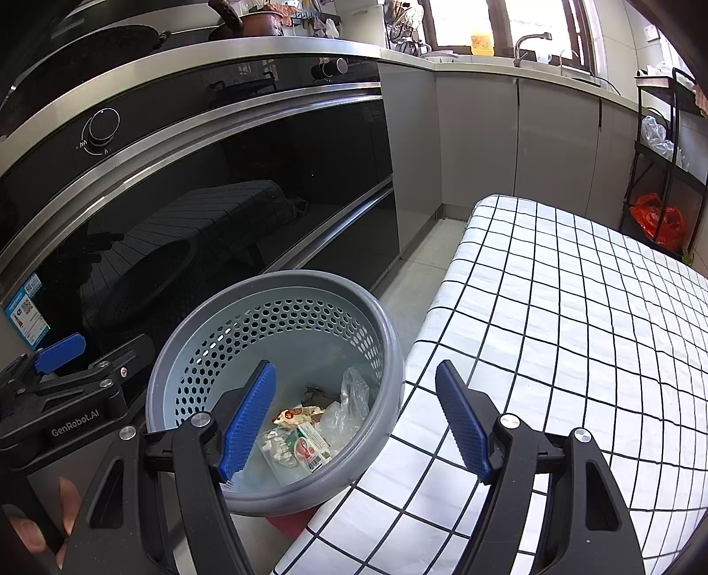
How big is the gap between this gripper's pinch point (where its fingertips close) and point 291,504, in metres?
0.108

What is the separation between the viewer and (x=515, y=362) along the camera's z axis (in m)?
0.212

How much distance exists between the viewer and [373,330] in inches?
10.23

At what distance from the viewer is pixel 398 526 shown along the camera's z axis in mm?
134

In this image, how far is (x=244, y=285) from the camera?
1.052ft

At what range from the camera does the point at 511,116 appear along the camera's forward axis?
2.514 feet

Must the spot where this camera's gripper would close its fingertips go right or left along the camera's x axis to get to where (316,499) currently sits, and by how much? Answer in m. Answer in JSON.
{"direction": "left", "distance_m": 0.028}

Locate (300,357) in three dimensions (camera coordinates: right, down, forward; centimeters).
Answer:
(-8.5, 8.5, 40.4)

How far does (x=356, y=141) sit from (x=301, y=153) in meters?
0.190

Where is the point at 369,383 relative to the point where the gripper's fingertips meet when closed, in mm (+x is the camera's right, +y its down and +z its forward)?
(16, 66, 204)

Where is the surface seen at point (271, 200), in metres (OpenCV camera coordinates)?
(-0.147, -0.178, 0.435)

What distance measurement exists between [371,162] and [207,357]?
23.62 inches

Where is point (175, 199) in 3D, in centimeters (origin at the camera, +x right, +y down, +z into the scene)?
(-24.4, -13.9, 29.2)

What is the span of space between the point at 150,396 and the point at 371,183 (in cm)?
67.7

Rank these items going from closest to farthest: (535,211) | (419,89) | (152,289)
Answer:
1. (152,289)
2. (535,211)
3. (419,89)

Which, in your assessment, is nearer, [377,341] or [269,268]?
[377,341]

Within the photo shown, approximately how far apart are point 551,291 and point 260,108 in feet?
1.639

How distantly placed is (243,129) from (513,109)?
40.37 inches

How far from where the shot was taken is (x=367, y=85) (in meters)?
0.523

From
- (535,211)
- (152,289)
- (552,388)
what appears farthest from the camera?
(535,211)

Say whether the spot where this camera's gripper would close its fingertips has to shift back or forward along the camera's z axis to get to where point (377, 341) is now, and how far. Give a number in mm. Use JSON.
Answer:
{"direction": "forward", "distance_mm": 127}

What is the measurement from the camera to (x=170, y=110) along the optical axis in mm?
225

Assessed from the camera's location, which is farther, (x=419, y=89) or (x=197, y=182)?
(x=419, y=89)

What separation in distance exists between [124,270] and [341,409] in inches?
14.06

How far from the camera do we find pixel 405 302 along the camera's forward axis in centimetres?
90.5

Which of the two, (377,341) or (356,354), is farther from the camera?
(356,354)

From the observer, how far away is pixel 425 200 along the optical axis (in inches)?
41.38
